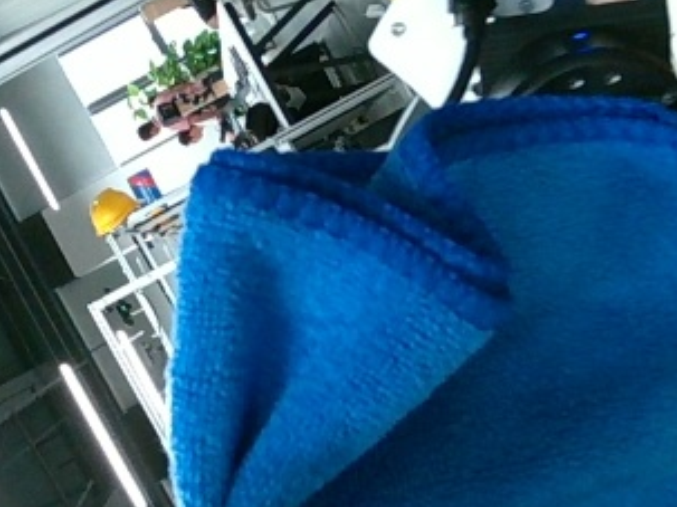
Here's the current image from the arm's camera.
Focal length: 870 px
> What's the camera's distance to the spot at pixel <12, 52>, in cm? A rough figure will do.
129 centimeters
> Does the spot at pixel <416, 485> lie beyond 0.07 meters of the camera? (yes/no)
Yes
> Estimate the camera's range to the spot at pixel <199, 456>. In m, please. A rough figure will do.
0.14 meters
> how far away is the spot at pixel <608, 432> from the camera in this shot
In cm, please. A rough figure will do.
17 centimeters
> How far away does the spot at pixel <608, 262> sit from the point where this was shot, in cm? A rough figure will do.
17 centimeters
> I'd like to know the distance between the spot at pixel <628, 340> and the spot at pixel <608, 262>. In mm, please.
15 millimeters
